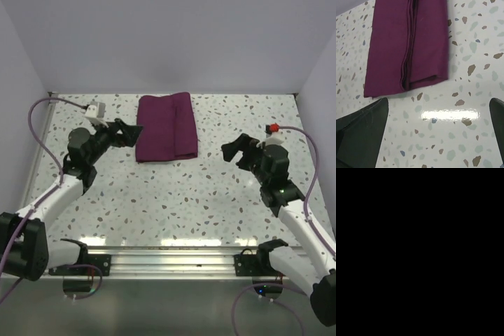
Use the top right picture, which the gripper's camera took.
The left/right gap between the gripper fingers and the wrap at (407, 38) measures 3 inches left.
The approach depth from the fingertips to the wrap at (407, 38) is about 11 inches.
